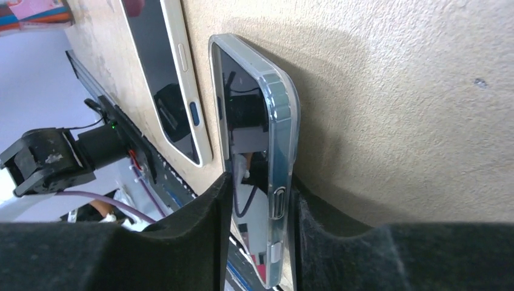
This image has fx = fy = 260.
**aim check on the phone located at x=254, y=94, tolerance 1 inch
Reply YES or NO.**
NO.

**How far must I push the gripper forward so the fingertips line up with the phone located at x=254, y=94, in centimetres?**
1

